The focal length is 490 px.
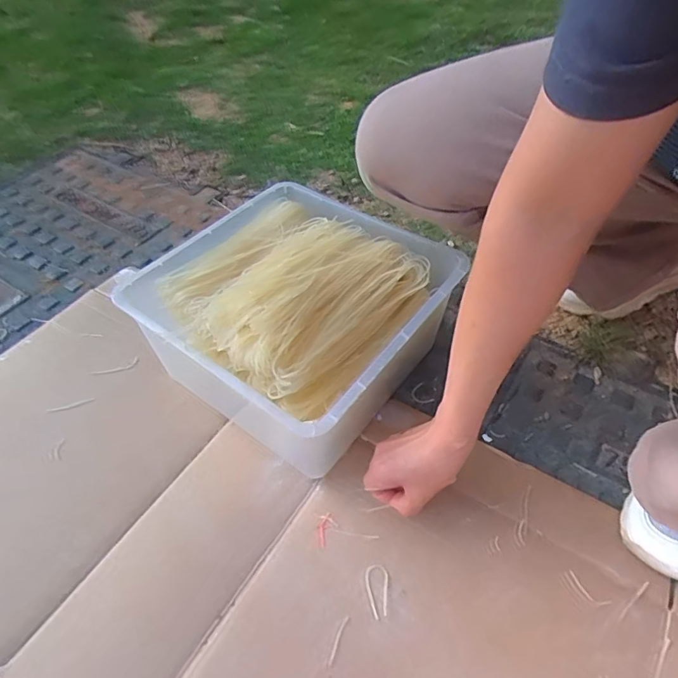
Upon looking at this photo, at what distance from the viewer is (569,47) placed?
0.250 m

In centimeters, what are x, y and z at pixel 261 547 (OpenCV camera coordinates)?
(-7.9, 21.1, 50.0)

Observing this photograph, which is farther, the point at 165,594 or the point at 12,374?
the point at 12,374

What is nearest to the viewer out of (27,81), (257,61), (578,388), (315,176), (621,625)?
(621,625)

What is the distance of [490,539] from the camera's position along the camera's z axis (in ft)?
1.617

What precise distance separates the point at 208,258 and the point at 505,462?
0.413 metres

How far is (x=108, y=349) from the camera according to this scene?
663 mm

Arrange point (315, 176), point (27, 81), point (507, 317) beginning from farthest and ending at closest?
point (27, 81)
point (315, 176)
point (507, 317)

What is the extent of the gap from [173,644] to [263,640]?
0.080m

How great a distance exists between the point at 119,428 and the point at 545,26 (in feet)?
5.363

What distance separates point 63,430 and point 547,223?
0.564m

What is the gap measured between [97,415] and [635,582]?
0.607 metres

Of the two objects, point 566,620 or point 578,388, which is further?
point 578,388

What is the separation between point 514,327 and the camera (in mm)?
372

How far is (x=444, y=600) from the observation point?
46.0 centimetres

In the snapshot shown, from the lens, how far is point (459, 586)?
46.7 cm

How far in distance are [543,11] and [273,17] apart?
0.852 metres

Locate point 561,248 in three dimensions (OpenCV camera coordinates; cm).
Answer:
(15.1, -6.2, 33.3)

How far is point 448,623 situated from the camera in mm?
448

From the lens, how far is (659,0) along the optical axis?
0.210 metres

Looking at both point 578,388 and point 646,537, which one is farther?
point 578,388

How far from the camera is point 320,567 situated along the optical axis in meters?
0.484

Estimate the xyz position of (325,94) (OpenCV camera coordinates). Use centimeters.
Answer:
(-3.4, -60.9, 122.6)
